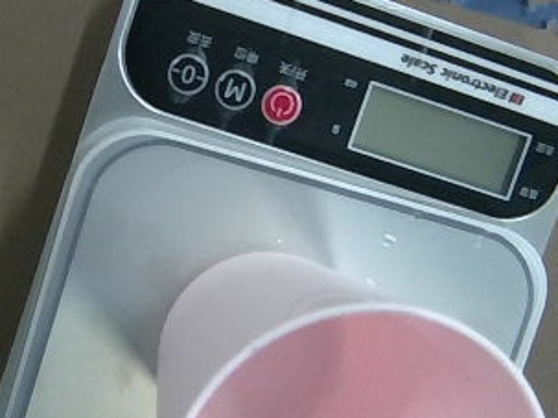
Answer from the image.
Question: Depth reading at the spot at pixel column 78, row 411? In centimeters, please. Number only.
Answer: 24.4

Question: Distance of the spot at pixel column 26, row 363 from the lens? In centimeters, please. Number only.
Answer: 23.8

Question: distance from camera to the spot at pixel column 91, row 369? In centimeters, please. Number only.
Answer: 24.2

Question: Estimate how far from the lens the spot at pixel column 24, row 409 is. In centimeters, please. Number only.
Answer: 24.1

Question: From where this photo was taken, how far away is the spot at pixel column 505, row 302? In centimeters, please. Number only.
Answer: 26.9

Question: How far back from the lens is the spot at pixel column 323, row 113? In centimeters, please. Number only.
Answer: 25.8

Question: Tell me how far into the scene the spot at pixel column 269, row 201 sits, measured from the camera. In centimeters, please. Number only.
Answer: 24.6

